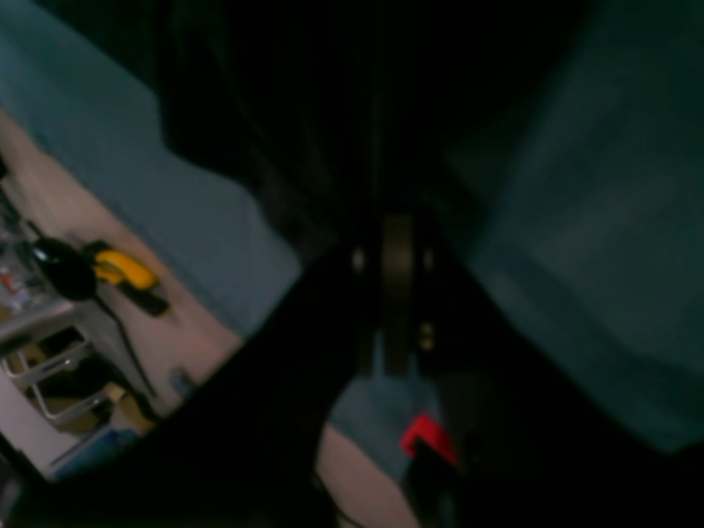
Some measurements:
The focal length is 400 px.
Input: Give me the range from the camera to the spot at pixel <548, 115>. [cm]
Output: 8.3
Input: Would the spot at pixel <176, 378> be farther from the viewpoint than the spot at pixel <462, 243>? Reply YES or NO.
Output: YES
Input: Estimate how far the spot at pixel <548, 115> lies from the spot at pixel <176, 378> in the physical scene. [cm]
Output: 51.6
